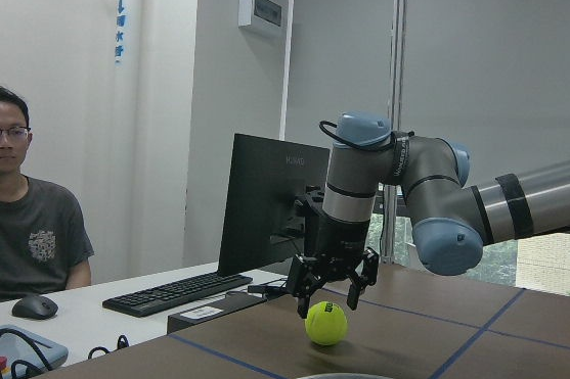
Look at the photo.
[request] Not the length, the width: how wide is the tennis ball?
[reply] about 6.9 centimeters
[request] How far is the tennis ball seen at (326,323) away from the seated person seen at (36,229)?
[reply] about 119.7 centimeters
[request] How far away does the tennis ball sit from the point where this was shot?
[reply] about 74.3 centimeters
